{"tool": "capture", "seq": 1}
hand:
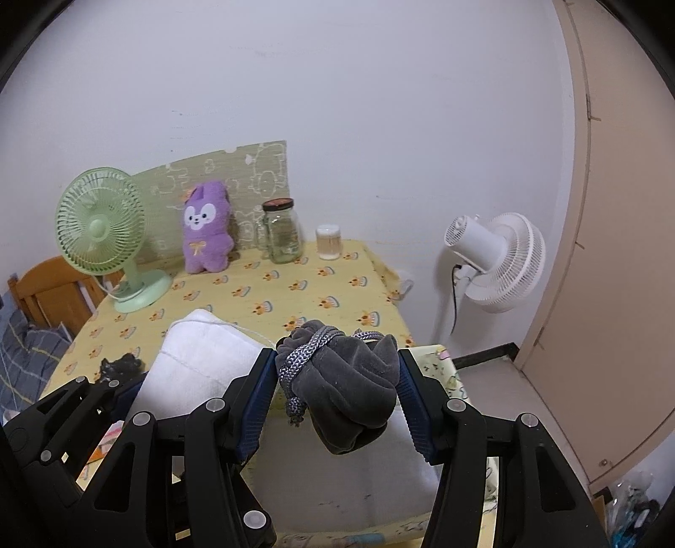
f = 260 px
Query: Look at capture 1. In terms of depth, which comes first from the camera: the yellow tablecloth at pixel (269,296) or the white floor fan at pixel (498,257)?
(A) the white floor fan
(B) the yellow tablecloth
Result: B
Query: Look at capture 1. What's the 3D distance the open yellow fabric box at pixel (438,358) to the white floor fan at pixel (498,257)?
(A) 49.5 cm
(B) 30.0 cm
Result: A
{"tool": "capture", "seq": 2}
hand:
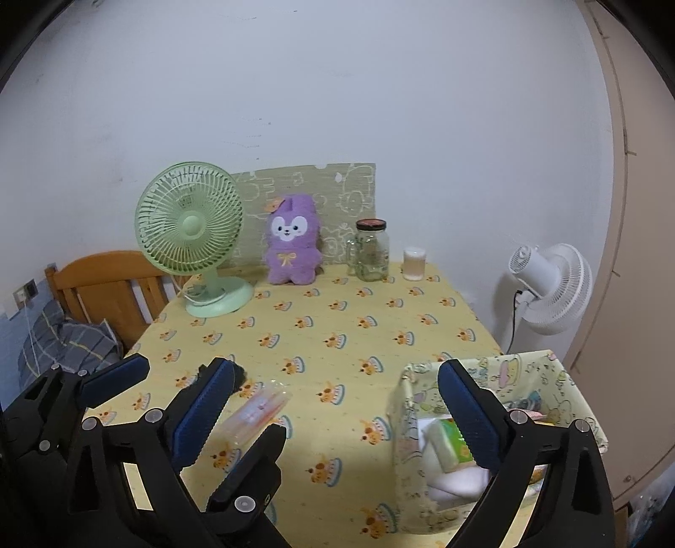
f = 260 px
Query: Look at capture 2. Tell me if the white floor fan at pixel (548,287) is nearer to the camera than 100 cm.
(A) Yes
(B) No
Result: A
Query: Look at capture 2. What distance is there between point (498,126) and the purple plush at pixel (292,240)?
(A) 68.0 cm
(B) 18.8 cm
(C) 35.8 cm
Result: A
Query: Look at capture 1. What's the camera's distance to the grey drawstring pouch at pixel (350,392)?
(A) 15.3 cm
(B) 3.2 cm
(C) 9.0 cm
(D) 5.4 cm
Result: C
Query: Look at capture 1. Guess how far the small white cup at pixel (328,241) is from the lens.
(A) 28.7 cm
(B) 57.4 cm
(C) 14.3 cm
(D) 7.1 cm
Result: B
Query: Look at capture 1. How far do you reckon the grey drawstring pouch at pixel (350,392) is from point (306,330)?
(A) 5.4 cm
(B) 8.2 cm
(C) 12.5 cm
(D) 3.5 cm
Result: D
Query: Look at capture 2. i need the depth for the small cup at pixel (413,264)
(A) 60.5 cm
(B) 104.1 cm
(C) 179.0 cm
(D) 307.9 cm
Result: A
